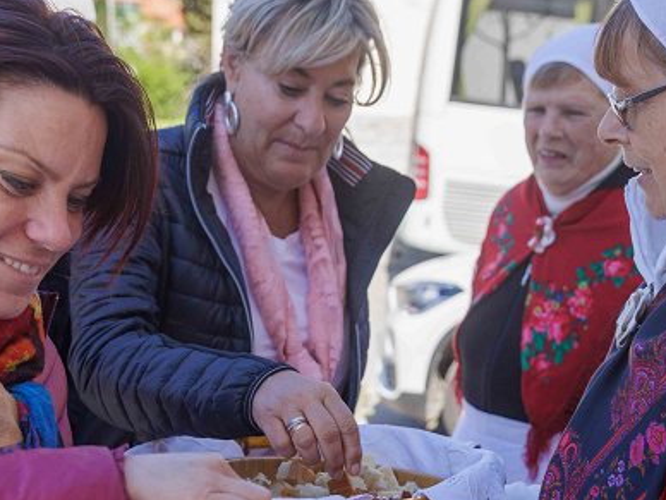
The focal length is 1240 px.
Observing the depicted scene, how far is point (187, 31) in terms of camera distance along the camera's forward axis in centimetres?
2819

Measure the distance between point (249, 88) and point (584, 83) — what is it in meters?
1.18

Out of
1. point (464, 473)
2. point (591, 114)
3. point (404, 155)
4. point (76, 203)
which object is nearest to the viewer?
point (76, 203)

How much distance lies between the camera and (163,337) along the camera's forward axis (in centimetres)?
240

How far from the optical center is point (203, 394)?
2227 mm

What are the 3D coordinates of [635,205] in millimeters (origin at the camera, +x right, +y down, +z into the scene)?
(498, -72, 2040)

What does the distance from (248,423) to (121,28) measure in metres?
32.6

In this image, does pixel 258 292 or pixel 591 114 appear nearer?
pixel 258 292

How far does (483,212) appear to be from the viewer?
760 centimetres

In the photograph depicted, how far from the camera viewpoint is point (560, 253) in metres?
3.31

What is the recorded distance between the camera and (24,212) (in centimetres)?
161

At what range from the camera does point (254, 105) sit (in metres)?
2.75

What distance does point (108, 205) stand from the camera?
181cm

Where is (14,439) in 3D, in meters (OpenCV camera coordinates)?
(-0.42, 0.25, 1.61)

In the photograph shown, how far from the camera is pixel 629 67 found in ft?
6.32

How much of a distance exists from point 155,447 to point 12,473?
3.93 feet

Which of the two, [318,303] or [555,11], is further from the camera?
[555,11]

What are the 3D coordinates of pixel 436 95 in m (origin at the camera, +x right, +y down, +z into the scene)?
(0.66, -0.97, 7.93)

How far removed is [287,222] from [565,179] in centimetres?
99

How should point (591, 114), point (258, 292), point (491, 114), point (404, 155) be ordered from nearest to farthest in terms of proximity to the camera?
point (258, 292) < point (591, 114) < point (491, 114) < point (404, 155)

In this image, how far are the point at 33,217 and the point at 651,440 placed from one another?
86 cm

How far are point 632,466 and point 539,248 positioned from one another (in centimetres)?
179

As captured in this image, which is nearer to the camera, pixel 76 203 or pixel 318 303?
pixel 76 203
